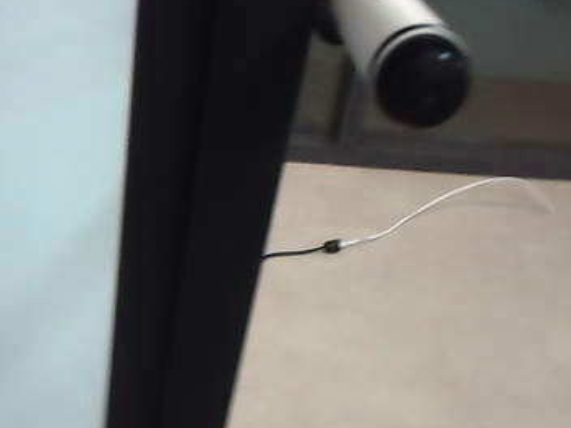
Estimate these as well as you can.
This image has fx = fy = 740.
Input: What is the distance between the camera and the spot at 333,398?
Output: Depth: 1287 millimetres.
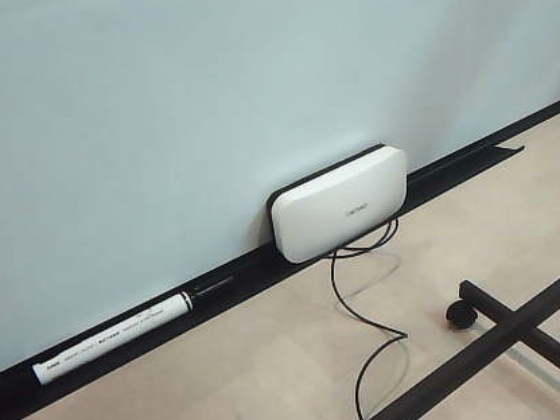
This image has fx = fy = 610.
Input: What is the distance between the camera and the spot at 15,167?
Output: Depth: 361 millimetres.
